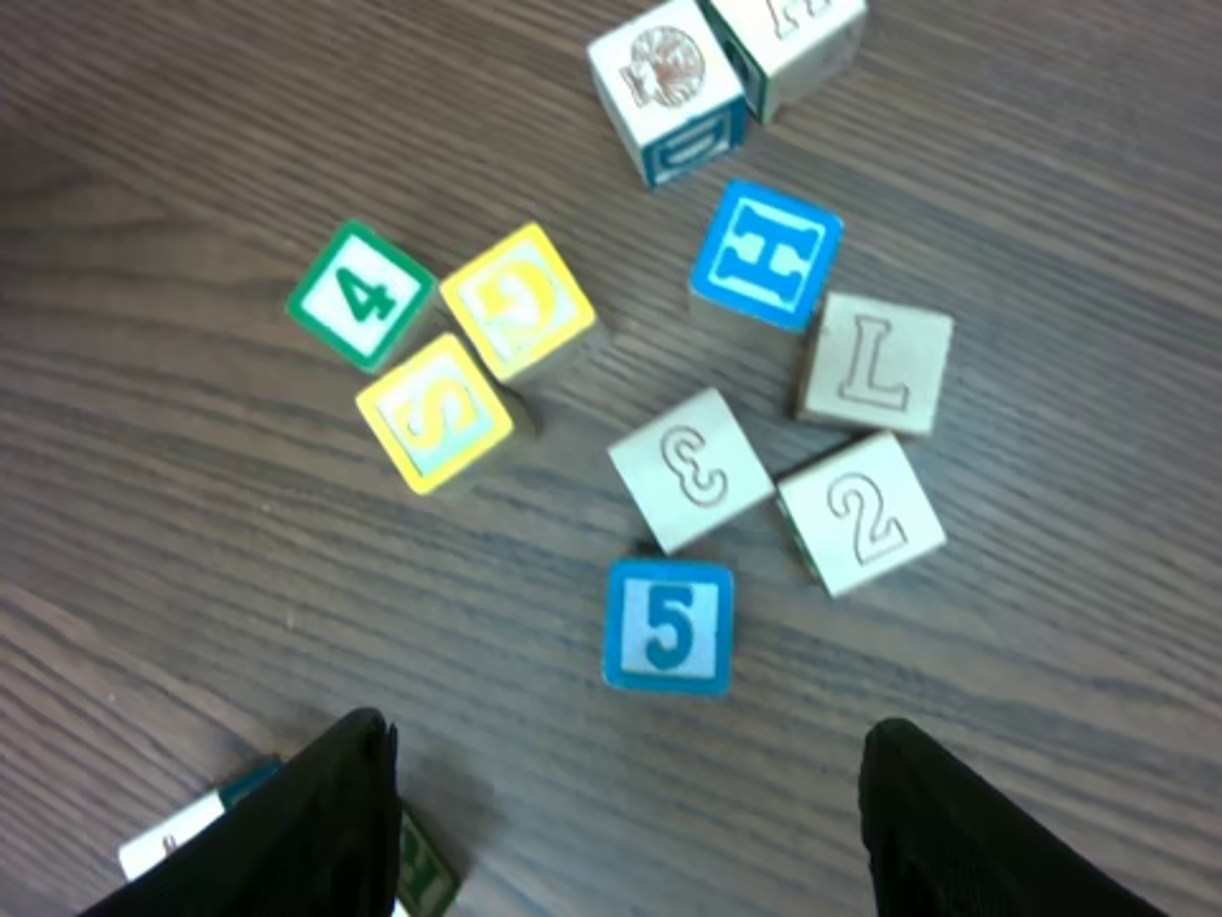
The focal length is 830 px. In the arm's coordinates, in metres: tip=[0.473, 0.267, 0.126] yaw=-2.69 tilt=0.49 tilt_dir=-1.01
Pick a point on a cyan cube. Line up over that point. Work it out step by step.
Cyan cube: pixel (767, 255)
Where the gripper would land: (675, 628)
Error right in the image ≈ 0.022 m
Error up in the image ≈ 0.089 m
Image right, in the arm's axes = (cos(yaw), sin(yaw)) = (cos(-2.69), sin(-2.69)) = (-0.900, -0.436)
Image up, in the arm's axes = (-sin(yaw), cos(yaw)) = (0.436, -0.900)
Move = error right * image right + error up * image up = 0.022 * (-0.900, -0.436) + 0.089 * (0.436, -0.900) = (0.019, -0.090) m
Target = tip + move = (0.473, 0.267) + (0.019, -0.090) = (0.492, 0.177) m
Length of the move = sqrt(0.019^2 + (-0.090)^2) = 0.092 m
Lined up before moving (within 0.02 m)? 0.092 >= 0.02, so no
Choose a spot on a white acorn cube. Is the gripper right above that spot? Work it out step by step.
White acorn cube: pixel (660, 64)
Where the gripper would land: (675, 628)
Error right in the image ≈ -0.004 m
Error up in the image ≈ 0.138 m
Image right, in the arm's axes = (cos(yaw), sin(yaw)) = (cos(-2.69), sin(-2.69)) = (-0.900, -0.436)
Image up, in the arm's axes = (-sin(yaw), cos(yaw)) = (0.436, -0.900)
Move = error right * image right + error up * image up = -0.004 * (-0.900, -0.436) + 0.138 * (0.436, -0.900) = (0.064, -0.122) m
Target = tip + move = (0.473, 0.267) + (0.064, -0.122) = (0.537, 0.145) m
Length of the move = sqrt(0.064^2 + (-0.122)^2) = 0.138 m
Lined up (within 0.02 m)? 0.138 >= 0.02, so no
